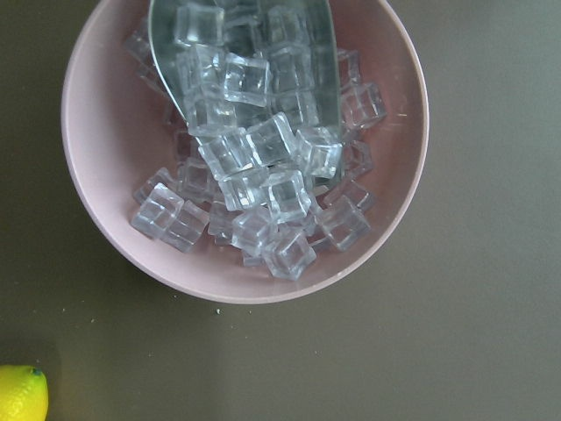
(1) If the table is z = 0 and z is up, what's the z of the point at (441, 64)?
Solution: 0.0 in
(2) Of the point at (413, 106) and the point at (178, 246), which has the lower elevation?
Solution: The point at (178, 246)
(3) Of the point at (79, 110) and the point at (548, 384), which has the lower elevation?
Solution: The point at (548, 384)
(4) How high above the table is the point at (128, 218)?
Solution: 2.7 in
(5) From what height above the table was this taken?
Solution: 12.4 in
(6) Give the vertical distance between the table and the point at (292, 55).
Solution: 3.3 in
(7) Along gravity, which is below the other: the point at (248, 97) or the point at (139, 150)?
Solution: The point at (139, 150)
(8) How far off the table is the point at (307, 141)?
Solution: 3.4 in
